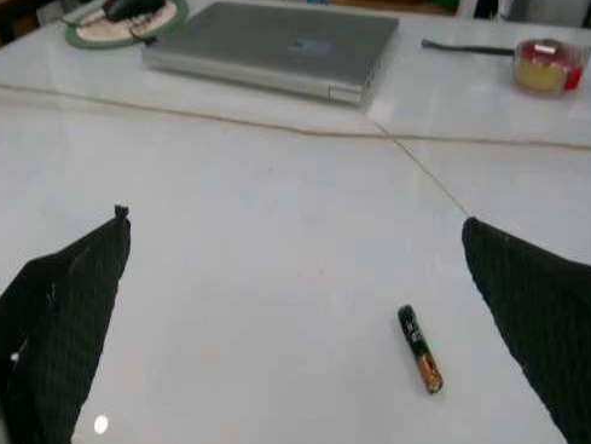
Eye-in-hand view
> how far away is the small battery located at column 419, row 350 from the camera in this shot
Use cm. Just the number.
23.3
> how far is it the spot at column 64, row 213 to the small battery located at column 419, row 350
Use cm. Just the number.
29.7
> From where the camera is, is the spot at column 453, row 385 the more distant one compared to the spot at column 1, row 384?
yes
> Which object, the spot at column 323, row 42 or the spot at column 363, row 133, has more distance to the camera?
spot at column 323, row 42
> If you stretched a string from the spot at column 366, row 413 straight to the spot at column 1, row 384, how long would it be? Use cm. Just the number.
18.3
